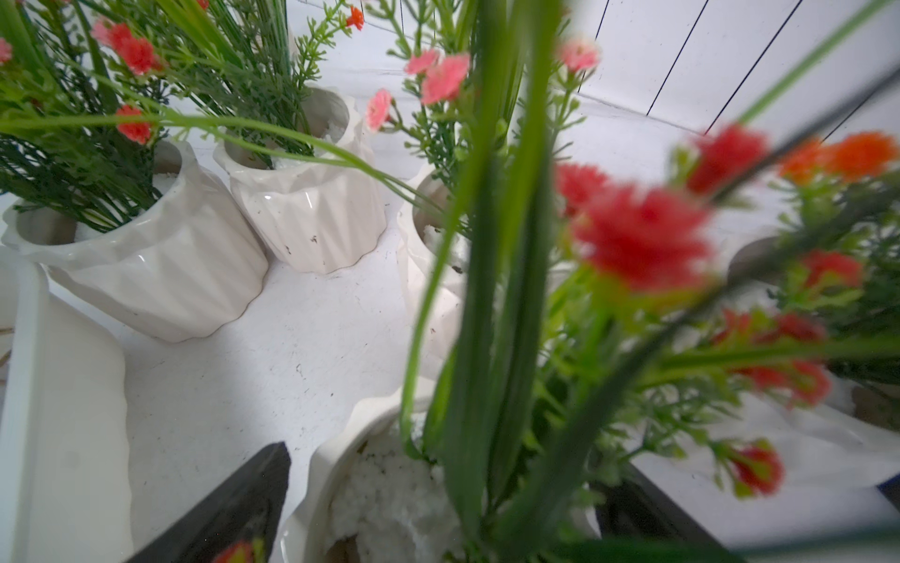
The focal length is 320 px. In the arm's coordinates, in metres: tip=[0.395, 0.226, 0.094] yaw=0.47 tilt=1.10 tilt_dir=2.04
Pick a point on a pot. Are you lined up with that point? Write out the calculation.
Pot: at (173, 272)
Going straight down, the gripper lands at: (438, 486)
Error right in the image ≈ -0.139 m
Error up in the image ≈ 0.084 m
Image right, in the arm's axes = (cos(yaw), sin(yaw)) = (cos(0.47), sin(0.47)) = (0.892, 0.453)
Image up, in the arm's axes = (-sin(yaw), cos(yaw)) = (-0.453, 0.892)
Move = error right × image right + error up × image up = -0.139 × (0.892, 0.453) + 0.084 × (-0.453, 0.892) = (-0.162, 0.012) m
Target = tip + move = (0.395, 0.226) + (-0.162, 0.012) = (0.233, 0.238) m
Length of the move = √((-0.162)² + 0.012²) = 0.162 m
Lined up (within 0.02 m)? 0.162 ≥ 0.02, so no
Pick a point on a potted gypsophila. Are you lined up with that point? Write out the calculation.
Potted gypsophila: at (138, 233)
Going straight down, the gripper lands at: (438, 486)
Error right in the image ≈ -0.141 m
Error up in the image ≈ 0.087 m
Image right, in the arm's axes = (cos(yaw), sin(yaw)) = (cos(0.47), sin(0.47)) = (0.892, 0.453)
Image up, in the arm's axes = (-sin(yaw), cos(yaw)) = (-0.453, 0.892)
Move = error right × image right + error up × image up = -0.141 × (0.892, 0.453) + 0.087 × (-0.453, 0.892) = (-0.165, 0.014) m
Target = tip + move = (0.395, 0.226) + (-0.165, 0.014) = (0.230, 0.240) m
Length of the move = √((-0.165)² + 0.014²) = 0.166 m
Lined up (within 0.02 m)? 0.166 ≥ 0.02, so no
